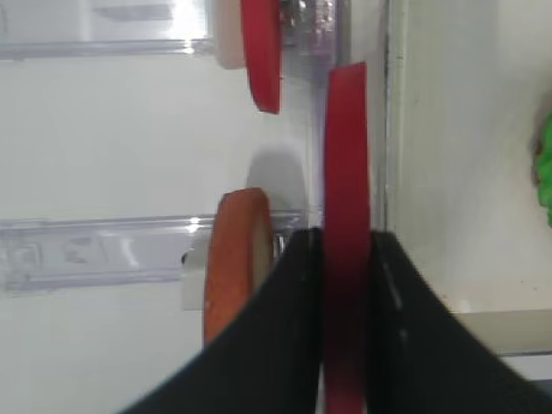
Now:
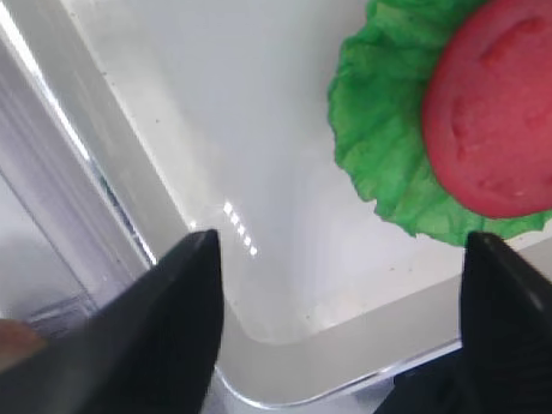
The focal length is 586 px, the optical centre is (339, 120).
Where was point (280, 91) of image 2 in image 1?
[503, 109]
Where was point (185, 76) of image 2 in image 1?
[448, 75]
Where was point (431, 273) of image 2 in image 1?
[550, 297]
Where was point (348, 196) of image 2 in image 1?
[516, 206]
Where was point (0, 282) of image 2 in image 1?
[260, 176]
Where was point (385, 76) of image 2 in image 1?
out of view
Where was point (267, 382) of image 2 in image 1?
hidden
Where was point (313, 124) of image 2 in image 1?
[515, 141]
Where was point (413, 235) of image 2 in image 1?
out of view
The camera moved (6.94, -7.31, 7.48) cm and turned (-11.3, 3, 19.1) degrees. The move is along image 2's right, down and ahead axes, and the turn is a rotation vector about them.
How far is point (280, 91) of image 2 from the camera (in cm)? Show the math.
In image 1: (503, 109)
Lens distortion: small
Without the rotation = (503, 109) rotated by (11.3, -3, -19.1) degrees = (443, -55)
Shift in x = 443 - 280 = 163 px
Pixels from centre = 443 - 339 = 104 px
Depth = (focal length × move right - pixels from centre × move ahead) / shift = (586 × 6.94 - 104 × 7.48) / 163 = (4066.84 - 777.92) / 163 = 3288.92 / 163 = 20.2 cm
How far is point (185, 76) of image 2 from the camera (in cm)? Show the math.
In image 1: (448, 75)
Lens distortion: small
Without the rotation = (448, 75) rotated by (11.3, -3, -19.1) degrees = (380, -71)
Shift in x = 380 - 185 = 195 px
Pixels from centre = 380 - 339 = 41 px
Depth = (focal length × move right - pixels from centre × move ahead) / shift = (586 × 6.94 - 41 × 7.48) / 195 = (4066.84 - 306.68) / 195 = 3760.16 / 195 = 19.3 cm
